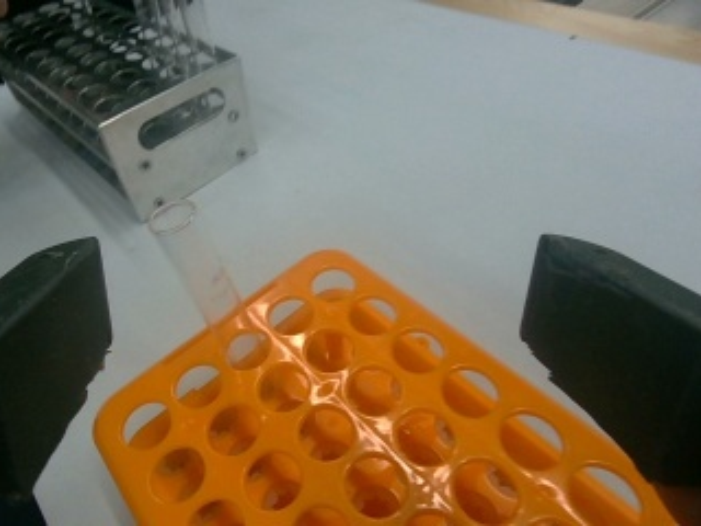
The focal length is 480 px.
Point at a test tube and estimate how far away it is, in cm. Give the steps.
Location: (174, 224)
Edge pixels: (178, 275), (215, 252)
Apparent size = √((215 - 178)² + (275 - 252)²) = 44 px
Physical size ≈ 1.3 cm
Distance = focal length · physical size / apparent size = 480 · 1.3 / 44 = 14.2 cm
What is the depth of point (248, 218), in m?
0.304
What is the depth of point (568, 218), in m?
0.266
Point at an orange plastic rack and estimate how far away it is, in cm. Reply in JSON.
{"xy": [329, 415], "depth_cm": 16.3}
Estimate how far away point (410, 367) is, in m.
0.173
